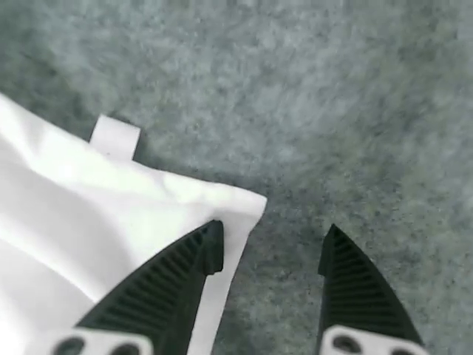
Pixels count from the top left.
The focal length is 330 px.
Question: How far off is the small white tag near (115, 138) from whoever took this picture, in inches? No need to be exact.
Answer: 4

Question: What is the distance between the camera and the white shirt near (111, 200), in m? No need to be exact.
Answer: 0.11

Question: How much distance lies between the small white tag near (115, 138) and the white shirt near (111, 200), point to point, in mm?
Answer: 21

